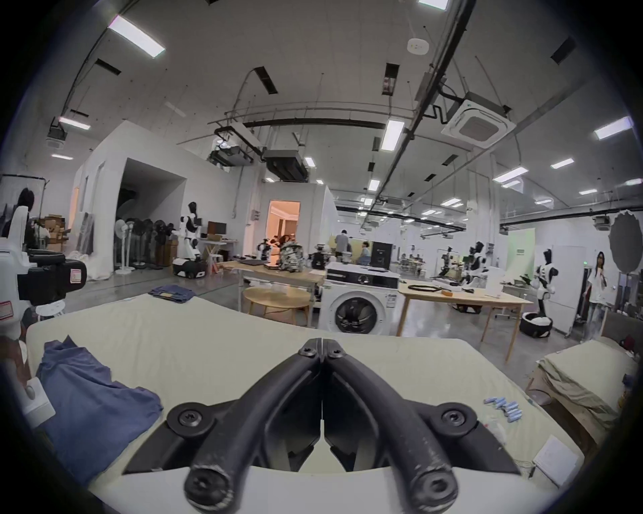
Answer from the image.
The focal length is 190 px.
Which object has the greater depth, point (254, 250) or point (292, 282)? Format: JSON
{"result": "point (254, 250)"}
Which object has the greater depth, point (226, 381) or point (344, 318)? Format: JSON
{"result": "point (344, 318)"}
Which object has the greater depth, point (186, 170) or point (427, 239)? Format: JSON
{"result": "point (427, 239)"}
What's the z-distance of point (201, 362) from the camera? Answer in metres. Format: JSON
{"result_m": 0.5}
